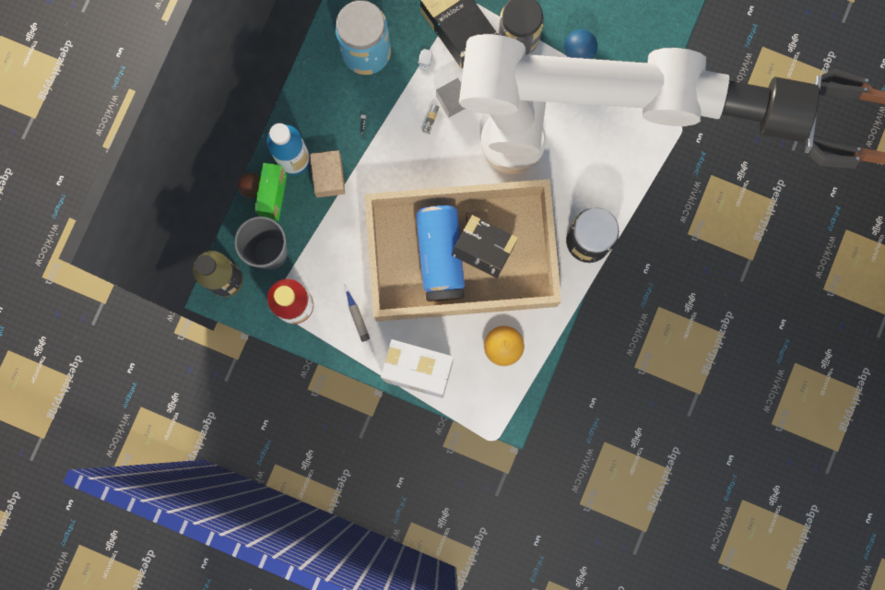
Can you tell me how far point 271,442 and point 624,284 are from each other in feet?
2.940

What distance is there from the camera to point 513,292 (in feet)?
6.521

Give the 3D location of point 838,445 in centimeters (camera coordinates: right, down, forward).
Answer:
(90.9, 34.6, 275.7)

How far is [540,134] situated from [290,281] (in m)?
0.455

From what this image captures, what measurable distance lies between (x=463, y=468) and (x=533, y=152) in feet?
3.521

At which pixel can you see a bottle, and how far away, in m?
(218,274), 1.852 m

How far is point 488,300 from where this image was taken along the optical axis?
1986mm

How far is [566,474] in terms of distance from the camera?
2752 millimetres

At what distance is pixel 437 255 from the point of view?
1924mm

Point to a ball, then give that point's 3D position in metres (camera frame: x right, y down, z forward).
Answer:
(581,44), at (0.229, -0.413, 1.983)

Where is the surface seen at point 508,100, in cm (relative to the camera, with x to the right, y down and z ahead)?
(8.9, -26.4, 162.8)

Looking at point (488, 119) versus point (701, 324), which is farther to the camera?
point (701, 324)

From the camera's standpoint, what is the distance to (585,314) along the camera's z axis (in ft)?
9.172

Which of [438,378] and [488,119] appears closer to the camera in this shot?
[438,378]

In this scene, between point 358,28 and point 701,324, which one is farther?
point 701,324

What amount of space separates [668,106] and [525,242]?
41.7cm

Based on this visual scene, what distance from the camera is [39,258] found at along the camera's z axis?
281.7 cm

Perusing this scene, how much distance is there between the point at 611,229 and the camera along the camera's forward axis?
188.8 centimetres

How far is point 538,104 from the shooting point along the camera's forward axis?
73.13 inches
